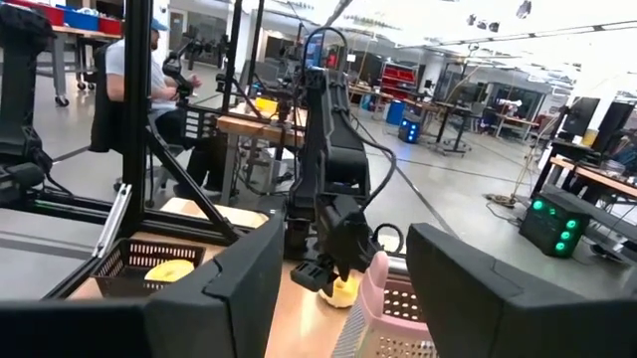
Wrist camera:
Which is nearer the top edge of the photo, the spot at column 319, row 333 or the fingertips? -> the fingertips
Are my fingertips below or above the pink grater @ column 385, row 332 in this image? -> above
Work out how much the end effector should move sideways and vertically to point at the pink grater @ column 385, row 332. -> 6.2 cm right, 21.8 cm down
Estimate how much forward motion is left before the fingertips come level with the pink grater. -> 16.4 cm
